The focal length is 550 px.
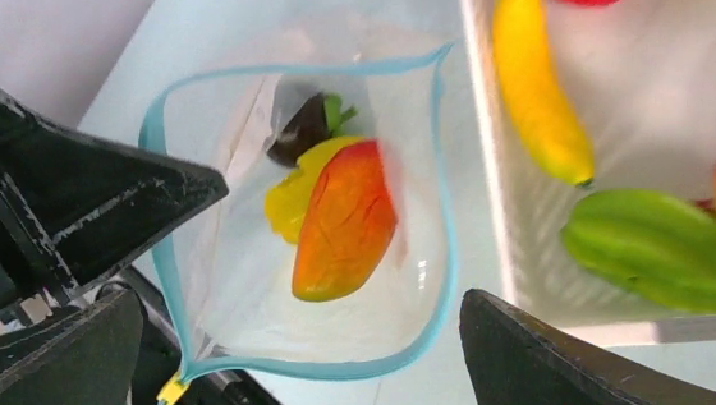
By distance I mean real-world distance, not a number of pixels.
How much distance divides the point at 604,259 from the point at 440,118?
0.516 feet

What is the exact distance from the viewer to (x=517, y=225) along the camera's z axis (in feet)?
1.25

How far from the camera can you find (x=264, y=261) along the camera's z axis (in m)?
0.45

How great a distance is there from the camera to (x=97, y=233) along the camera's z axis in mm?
208

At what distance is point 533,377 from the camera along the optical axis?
106mm

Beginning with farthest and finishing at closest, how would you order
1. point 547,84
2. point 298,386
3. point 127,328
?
point 298,386 > point 547,84 > point 127,328

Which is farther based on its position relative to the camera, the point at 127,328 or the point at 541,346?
the point at 127,328

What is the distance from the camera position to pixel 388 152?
0.35 meters

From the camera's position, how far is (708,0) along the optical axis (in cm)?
38.0

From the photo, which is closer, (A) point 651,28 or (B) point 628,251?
(B) point 628,251

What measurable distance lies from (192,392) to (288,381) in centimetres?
8.4

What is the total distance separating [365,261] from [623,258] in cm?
14.3

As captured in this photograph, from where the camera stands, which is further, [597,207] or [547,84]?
[547,84]

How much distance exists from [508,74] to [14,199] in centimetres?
30.5

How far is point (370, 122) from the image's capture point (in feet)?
1.45

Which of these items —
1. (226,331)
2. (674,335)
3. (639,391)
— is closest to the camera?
(639,391)

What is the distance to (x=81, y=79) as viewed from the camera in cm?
58.9

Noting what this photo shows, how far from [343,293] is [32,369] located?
0.789 feet

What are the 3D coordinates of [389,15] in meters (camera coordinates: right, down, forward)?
(0.024, -0.151, 0.463)

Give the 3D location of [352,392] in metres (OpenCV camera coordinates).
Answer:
(-0.005, 0.138, 0.392)

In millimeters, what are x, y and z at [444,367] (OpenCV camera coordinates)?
(58, 113, 375)

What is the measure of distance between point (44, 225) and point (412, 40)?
1.080 ft

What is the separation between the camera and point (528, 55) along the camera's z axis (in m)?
0.38
